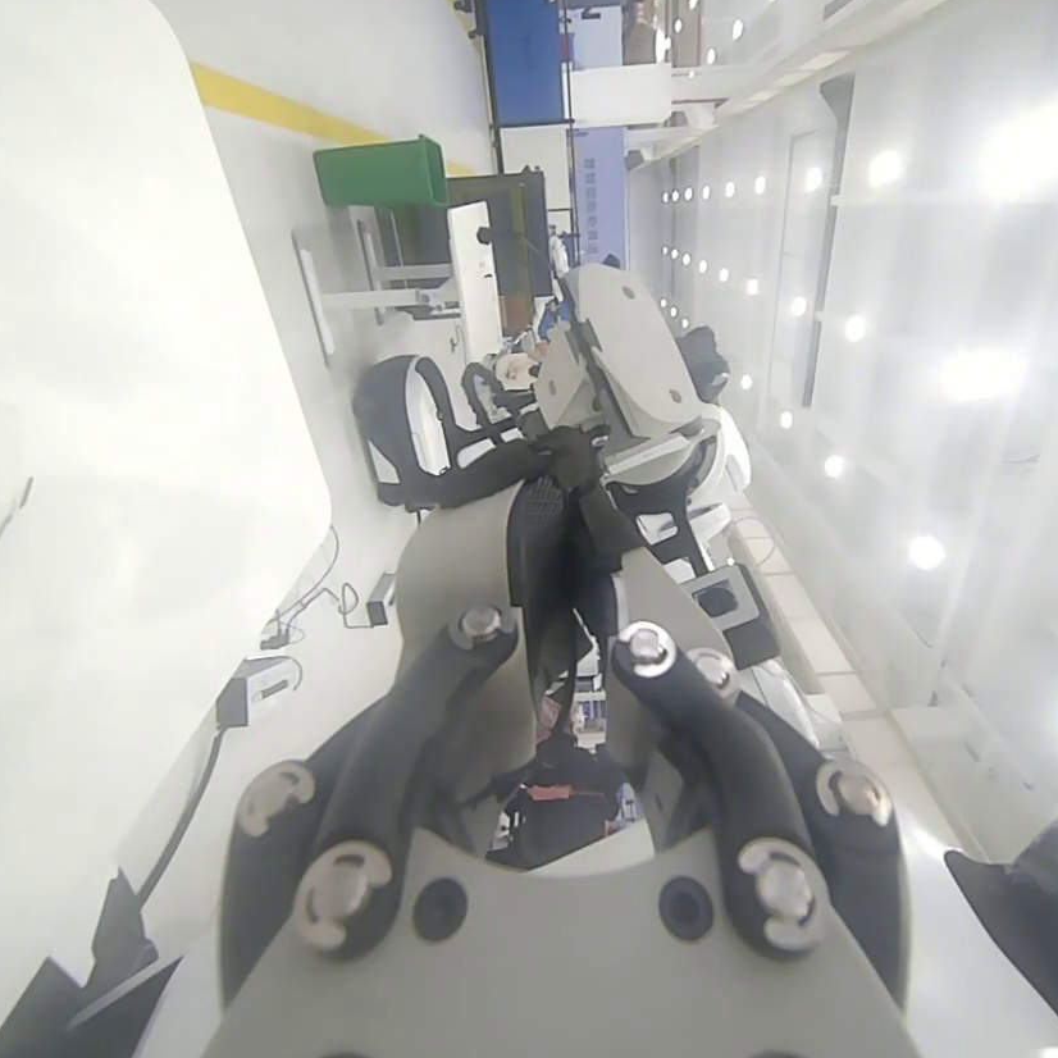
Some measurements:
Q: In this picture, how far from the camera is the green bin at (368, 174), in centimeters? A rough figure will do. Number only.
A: 228
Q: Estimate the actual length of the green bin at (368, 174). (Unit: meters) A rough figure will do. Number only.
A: 0.51
